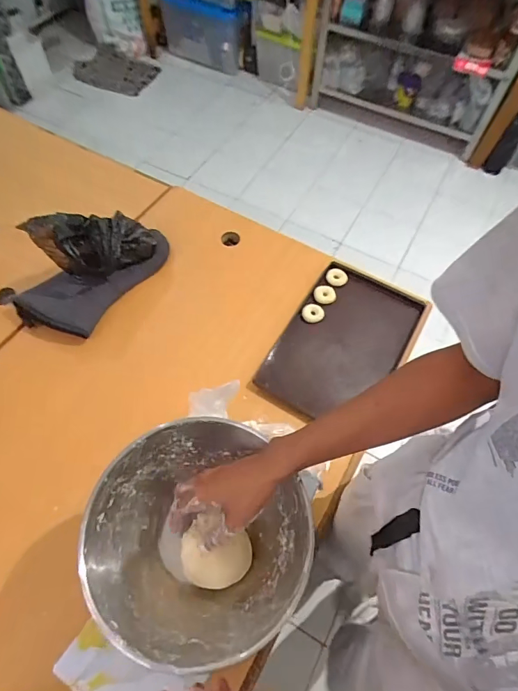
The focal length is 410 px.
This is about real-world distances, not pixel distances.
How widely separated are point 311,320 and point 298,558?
1.694 ft

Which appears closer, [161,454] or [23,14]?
[161,454]

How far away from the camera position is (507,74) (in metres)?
1.95

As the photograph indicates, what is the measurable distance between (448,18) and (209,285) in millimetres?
1921

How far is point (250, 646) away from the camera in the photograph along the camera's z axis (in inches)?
16.71

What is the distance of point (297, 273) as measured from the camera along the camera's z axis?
3.356 ft

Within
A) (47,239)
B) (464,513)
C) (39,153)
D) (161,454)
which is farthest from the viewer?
(39,153)

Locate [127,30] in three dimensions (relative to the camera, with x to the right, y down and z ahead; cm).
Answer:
(-71.8, -171.0, 223.5)

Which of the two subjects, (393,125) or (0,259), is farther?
(393,125)

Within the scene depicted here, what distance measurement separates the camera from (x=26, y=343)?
82.7 cm

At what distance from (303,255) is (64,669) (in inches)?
34.36

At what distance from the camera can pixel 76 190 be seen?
106.8cm

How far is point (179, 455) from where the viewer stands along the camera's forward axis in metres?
0.57

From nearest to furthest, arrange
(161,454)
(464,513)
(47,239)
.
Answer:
(464,513) < (161,454) < (47,239)

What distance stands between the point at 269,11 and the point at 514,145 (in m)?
1.44

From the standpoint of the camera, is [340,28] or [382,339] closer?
[382,339]

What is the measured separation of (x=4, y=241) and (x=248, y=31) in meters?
1.94

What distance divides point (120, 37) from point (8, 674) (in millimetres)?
2821

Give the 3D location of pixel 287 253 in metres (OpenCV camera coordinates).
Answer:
(0.069, -0.226, 1.007)

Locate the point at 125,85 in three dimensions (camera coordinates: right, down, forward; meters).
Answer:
(-0.773, -1.507, 2.381)

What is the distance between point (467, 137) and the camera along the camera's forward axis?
87.42 inches

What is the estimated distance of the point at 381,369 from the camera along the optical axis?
873 millimetres

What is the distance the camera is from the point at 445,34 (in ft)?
6.40
